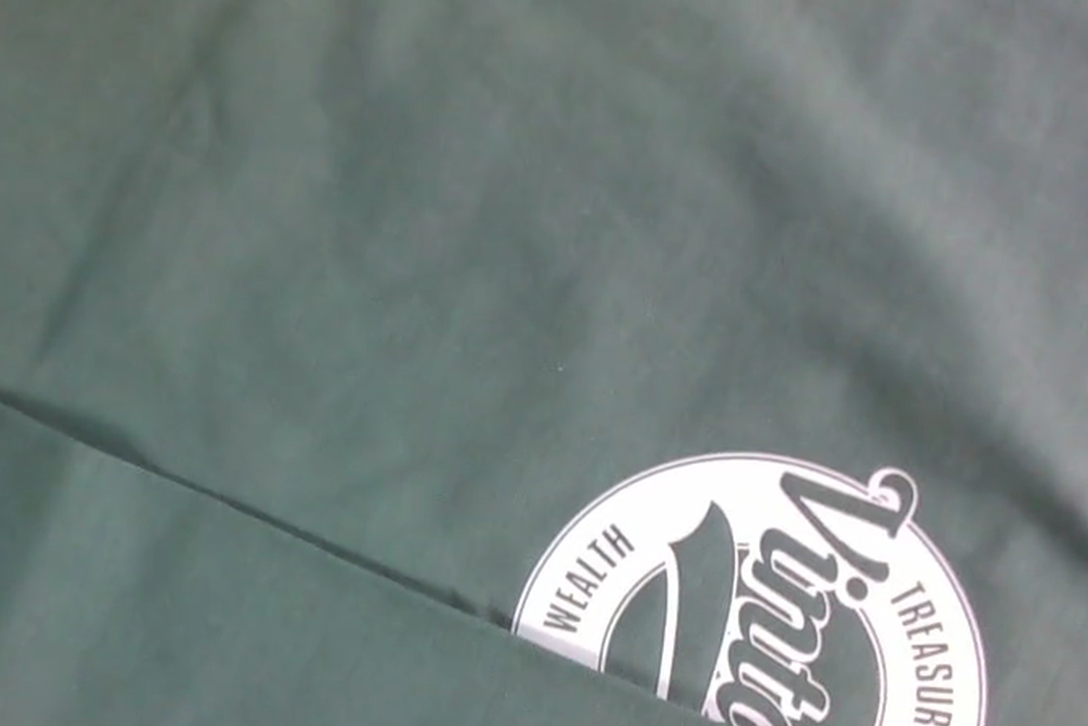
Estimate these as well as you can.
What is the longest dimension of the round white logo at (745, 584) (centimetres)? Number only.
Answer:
7.3
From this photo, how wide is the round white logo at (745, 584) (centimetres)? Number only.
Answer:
4.9
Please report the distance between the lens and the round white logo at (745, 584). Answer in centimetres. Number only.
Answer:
26.1
